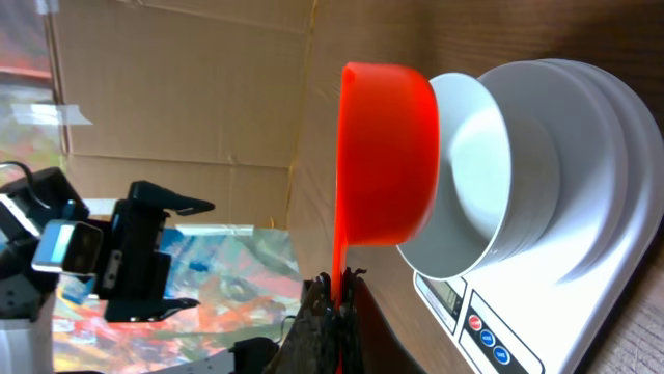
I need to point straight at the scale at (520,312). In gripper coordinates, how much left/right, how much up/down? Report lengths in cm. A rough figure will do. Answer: right by 12 cm and down by 9 cm
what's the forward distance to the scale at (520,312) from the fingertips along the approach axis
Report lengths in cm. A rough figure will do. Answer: 9 cm
